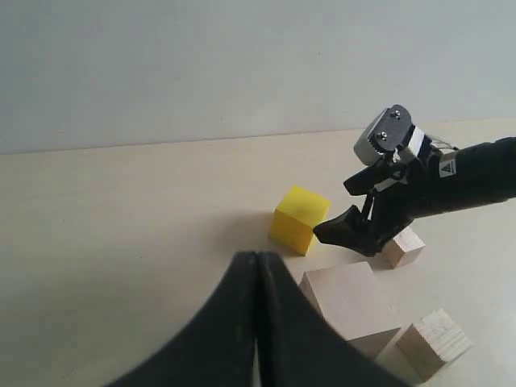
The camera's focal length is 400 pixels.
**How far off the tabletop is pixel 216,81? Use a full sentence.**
Measured up from the tabletop, pixel 216,81 is at 11.8 cm.

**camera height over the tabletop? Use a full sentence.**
The camera is 44.1 cm above the tabletop.

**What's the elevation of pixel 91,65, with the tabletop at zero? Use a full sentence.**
Measured up from the tabletop, pixel 91,65 is at 14.8 cm.

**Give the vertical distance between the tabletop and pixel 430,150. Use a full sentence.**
Pixel 430,150 is 22.9 cm above the tabletop.

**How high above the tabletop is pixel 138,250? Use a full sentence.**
Measured up from the tabletop, pixel 138,250 is at 0.0 cm.

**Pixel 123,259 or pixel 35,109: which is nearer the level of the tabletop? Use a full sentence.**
Of pixel 123,259 and pixel 35,109, pixel 123,259 is lower.

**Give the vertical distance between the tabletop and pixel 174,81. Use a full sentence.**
Relative to the tabletop, the height of pixel 174,81 is 12.0 cm.

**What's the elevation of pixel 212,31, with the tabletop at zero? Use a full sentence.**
Measured up from the tabletop, pixel 212,31 is at 20.1 cm.

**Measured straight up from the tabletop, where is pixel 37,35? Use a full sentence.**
Measured up from the tabletop, pixel 37,35 is at 19.1 cm.

